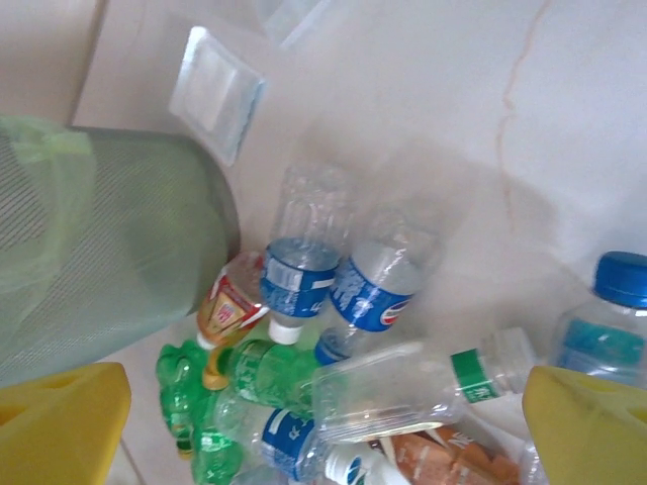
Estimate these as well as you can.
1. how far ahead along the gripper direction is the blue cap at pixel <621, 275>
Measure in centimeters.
Approximately 10.4 cm
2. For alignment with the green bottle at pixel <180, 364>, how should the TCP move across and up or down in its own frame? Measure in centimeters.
Left 17.4 cm, then down 27.2 cm
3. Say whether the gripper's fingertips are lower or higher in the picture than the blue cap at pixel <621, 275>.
Lower
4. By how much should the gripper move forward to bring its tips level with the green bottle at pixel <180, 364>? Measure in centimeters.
Approximately 28.8 cm
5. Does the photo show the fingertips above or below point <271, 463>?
Above
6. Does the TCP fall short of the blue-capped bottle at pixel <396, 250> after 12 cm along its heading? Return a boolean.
True
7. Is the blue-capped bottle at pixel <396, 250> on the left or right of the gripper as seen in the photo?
Right
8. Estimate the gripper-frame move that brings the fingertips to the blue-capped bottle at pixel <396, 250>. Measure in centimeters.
Right 5.1 cm, then down 6.1 cm, then forward 18.5 cm
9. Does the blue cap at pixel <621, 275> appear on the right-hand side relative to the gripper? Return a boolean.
True
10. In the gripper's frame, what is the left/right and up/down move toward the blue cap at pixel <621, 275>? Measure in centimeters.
Right 15.0 cm, then down 3.3 cm
